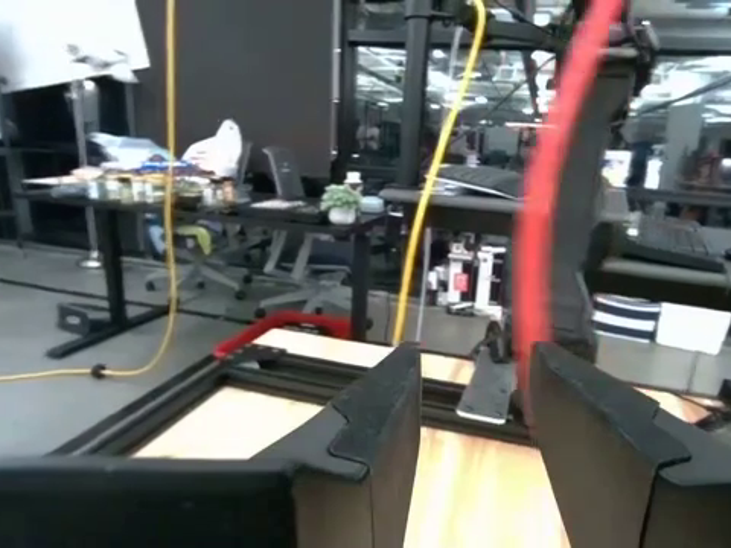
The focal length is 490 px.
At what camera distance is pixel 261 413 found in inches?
21.59

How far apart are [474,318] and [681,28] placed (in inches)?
87.94

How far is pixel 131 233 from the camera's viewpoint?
378.2cm

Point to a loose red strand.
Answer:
[539, 191]

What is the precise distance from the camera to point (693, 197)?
9.714 ft

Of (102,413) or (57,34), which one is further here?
(57,34)

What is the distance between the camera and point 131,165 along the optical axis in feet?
7.43

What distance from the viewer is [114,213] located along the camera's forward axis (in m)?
2.66

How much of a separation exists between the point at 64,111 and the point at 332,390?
435.1 centimetres

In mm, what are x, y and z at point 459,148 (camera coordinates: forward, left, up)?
(3483, -676, 899)

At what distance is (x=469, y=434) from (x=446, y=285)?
2.97 meters

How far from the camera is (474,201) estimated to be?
89.8 centimetres

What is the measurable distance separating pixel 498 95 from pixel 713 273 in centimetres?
290.3

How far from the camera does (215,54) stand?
3.42 metres

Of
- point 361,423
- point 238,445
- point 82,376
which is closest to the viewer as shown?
point 361,423

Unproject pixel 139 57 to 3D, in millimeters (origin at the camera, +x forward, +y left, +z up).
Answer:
(3645, 1576, 1526)

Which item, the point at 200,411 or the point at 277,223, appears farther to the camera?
the point at 277,223

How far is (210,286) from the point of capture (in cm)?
364.5
